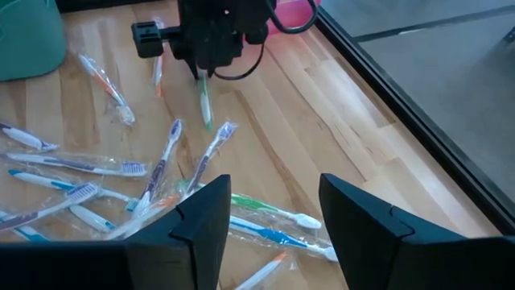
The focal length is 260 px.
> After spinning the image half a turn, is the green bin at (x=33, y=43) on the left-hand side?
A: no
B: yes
A
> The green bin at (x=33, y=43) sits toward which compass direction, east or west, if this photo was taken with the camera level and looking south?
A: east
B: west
A
